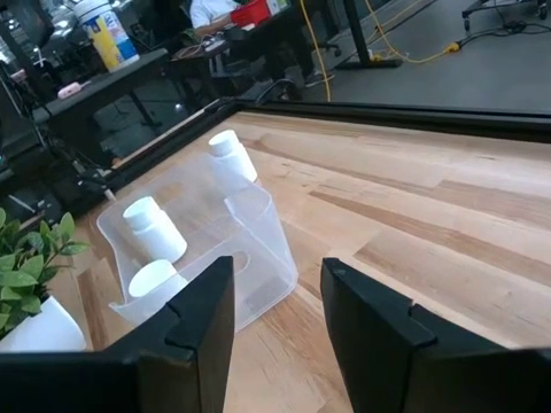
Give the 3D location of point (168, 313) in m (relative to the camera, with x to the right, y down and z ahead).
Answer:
(-0.020, 0.020, 0.068)

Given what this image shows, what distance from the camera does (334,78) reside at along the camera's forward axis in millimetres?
3802

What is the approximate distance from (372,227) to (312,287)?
79mm

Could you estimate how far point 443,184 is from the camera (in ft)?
1.12

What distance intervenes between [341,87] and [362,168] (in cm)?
334.1

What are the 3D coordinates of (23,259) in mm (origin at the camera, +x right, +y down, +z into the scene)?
(-210, 44, 290)

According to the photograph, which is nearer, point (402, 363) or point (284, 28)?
point (402, 363)

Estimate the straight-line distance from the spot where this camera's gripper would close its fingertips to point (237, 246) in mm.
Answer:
156

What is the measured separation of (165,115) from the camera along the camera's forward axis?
3.45 m

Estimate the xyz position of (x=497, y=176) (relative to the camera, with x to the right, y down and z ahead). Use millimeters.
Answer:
(185, -25, 322)

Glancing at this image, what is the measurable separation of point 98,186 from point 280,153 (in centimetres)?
37.6

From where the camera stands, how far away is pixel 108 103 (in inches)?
45.33

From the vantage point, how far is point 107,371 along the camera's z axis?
0.03 m

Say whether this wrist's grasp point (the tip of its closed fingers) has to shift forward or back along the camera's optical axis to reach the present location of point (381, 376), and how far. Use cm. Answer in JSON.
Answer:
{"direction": "back", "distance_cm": 4.0}

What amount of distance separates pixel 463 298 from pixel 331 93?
3478mm

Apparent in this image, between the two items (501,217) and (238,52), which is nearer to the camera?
(501,217)

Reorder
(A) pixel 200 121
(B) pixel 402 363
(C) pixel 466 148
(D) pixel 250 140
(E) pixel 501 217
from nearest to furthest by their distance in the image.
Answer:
(B) pixel 402 363 < (E) pixel 501 217 < (C) pixel 466 148 < (D) pixel 250 140 < (A) pixel 200 121

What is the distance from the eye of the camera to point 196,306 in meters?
0.07

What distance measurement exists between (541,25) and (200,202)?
135.53 inches

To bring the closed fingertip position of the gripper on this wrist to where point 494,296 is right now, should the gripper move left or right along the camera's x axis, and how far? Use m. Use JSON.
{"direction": "right", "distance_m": 0.133}

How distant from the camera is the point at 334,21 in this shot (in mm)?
3899

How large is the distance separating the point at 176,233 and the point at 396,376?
1.197 ft

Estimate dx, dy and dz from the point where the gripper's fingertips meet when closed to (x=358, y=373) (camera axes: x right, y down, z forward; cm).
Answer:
(1.5, 1.7, -3.0)

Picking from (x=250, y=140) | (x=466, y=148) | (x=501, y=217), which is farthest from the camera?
(x=250, y=140)

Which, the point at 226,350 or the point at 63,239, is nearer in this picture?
the point at 226,350

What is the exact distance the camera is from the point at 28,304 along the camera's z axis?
0.893ft

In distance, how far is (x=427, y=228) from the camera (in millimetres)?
306
